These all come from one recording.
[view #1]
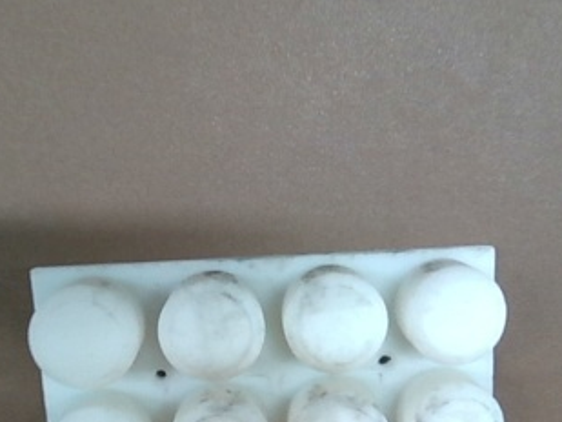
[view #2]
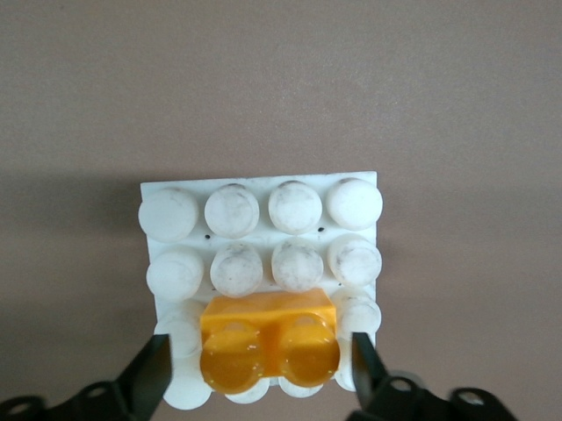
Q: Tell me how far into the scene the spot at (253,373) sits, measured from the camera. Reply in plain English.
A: The depth is 14.1 centimeters.
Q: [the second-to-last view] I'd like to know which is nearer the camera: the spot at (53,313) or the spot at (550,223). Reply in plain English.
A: The spot at (53,313) is the nearer one.
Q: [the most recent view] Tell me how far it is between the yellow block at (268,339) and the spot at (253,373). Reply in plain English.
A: They're about 1.6 centimeters apart.
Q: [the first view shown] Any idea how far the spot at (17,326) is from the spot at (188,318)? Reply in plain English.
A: approx 5.4 centimeters
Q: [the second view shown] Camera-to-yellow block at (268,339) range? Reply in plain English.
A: The yellow block at (268,339) sits about 15.2 centimeters away.
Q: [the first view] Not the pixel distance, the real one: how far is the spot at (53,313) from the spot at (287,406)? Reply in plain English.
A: Just about 6.9 centimeters.
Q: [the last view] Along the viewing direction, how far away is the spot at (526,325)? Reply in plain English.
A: Close to 22.3 centimeters.
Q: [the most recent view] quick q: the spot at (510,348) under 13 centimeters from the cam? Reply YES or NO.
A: NO
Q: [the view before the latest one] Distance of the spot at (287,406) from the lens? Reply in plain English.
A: That's 19.7 centimeters.
